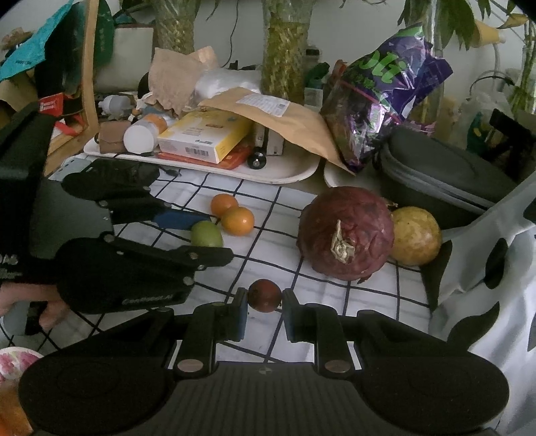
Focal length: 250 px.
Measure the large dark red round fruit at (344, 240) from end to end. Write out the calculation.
Real span ≈ 7.0 cm
Opposite edges: (341, 279), (350, 186)
Span in the image = √((350 - 341)² + (279 - 186)²) = 93 px
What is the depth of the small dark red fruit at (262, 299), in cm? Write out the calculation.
Real span ≈ 1.9 cm
Opposite edges: (259, 311), (268, 280)
Span in the image = √((268 - 259)² + (311 - 280)²) = 32 px
Depth = focal length · real span / span in the image = 250 · 1.9 / 32 = 14.8 cm
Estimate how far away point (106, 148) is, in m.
0.326
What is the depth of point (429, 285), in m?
0.194
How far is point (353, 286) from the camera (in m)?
0.199
